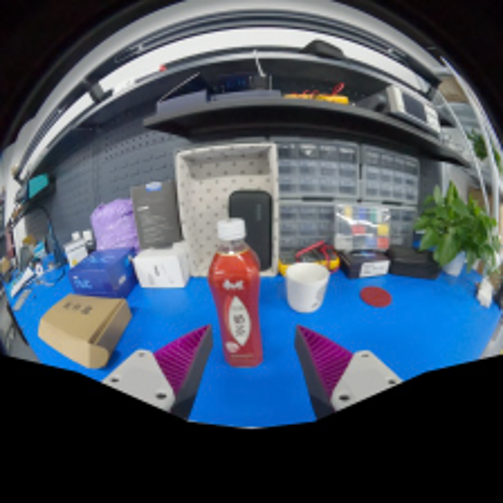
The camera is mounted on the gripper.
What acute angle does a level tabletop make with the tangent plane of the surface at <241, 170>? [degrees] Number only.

88

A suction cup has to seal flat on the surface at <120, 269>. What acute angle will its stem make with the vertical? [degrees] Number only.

89

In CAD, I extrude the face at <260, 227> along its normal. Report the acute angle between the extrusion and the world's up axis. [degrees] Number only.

90

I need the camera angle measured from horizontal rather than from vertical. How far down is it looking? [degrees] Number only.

22

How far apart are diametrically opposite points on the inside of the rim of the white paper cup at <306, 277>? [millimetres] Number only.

77

